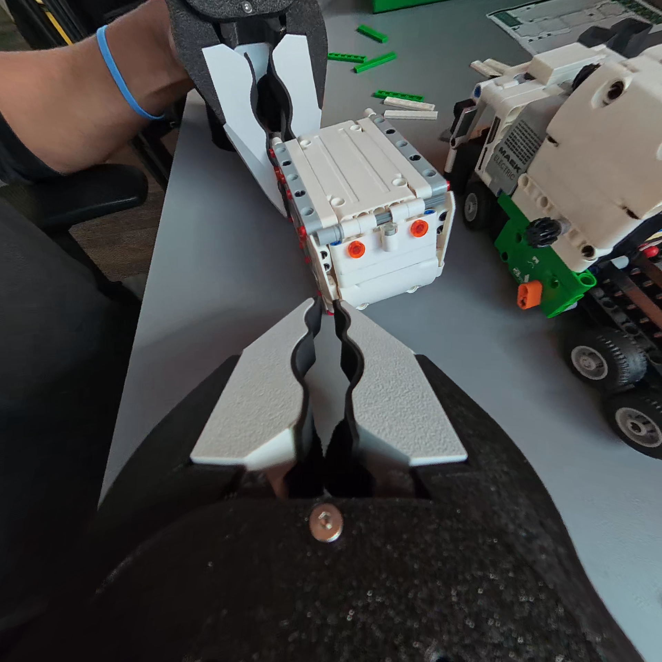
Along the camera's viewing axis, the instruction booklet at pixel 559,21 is 298 mm out.
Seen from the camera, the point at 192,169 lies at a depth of 262 mm.
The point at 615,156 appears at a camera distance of 102 mm.
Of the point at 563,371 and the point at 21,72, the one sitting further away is the point at 21,72.
